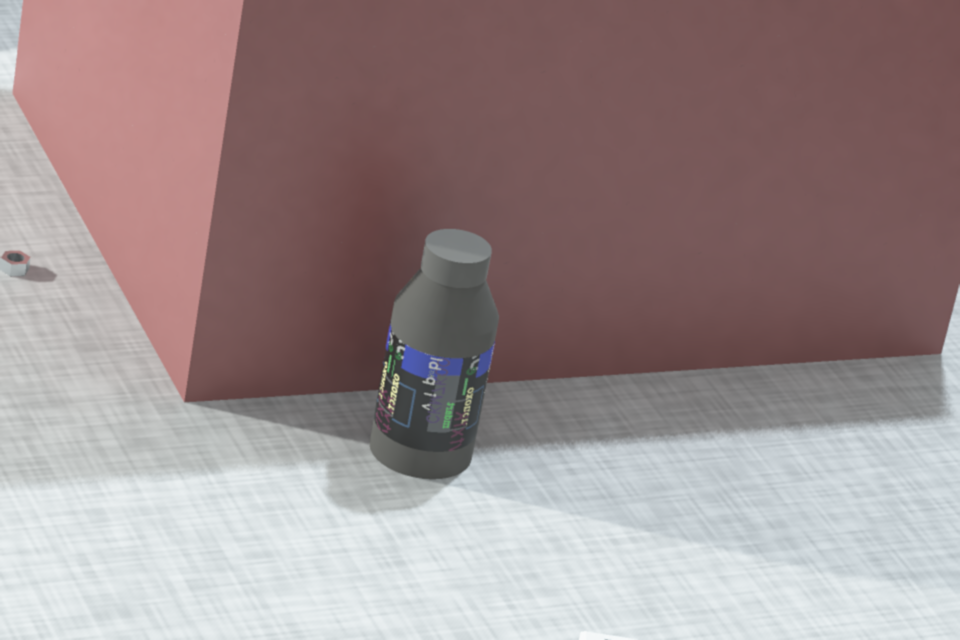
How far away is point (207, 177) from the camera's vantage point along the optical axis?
171.6cm

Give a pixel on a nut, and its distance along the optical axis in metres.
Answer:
[15, 263], 1.832 metres

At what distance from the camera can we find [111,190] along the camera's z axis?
1847mm

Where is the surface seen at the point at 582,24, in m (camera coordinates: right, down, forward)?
(0.046, -0.134, 1.732)

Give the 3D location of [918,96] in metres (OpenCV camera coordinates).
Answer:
(0.209, -0.107, 1.825)

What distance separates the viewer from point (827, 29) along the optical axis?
1.784 meters

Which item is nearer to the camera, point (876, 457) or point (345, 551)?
point (345, 551)

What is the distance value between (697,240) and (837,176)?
75 millimetres

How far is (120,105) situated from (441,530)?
0.278 meters

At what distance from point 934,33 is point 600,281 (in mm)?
197

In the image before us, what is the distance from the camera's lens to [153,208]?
1789 millimetres

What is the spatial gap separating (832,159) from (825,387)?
11.8 cm

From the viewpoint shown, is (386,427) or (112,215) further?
(112,215)

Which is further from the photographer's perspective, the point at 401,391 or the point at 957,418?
the point at 957,418

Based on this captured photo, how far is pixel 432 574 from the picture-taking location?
1.675m

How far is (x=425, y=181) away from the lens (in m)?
1.746

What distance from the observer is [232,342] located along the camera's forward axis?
5.756 feet

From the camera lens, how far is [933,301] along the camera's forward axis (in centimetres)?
189.8
